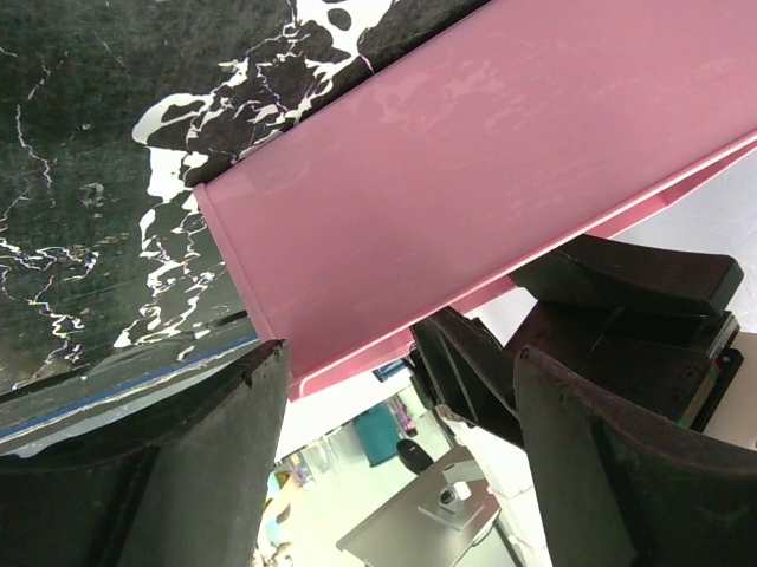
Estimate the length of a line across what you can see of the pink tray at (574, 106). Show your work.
Physical size ≈ 7.0 cm
Edge pixels: (446, 31), (563, 241)
Size in the image = √((563 − 446)² + (241 − 31)²) = 240 px
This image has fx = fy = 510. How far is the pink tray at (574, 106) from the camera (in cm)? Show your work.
Distance = focal length × physical size ÷ size in the image = 510 × 7.0 ÷ 240 = 14.9 cm
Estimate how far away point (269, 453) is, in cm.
12.6
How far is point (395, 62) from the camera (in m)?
0.153
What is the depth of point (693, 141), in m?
0.132
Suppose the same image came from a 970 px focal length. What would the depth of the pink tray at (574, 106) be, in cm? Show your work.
Distance = focal length × physical size ÷ size in the image = 970 × 7.0 ÷ 240 = 28.3 cm
